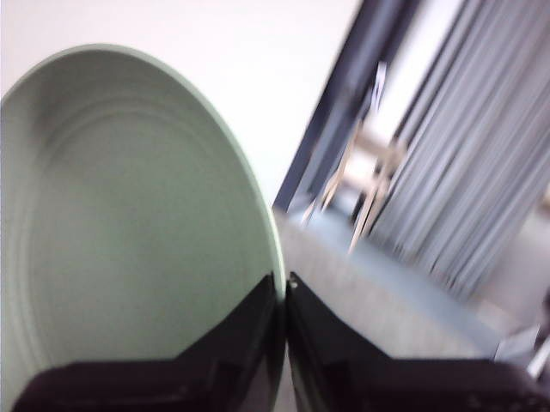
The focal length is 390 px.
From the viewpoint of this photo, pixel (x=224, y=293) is 15.8 centimetres away.
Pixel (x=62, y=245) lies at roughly 18.2 centimetres from the camera.
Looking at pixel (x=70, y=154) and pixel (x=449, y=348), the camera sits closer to pixel (x=70, y=154).
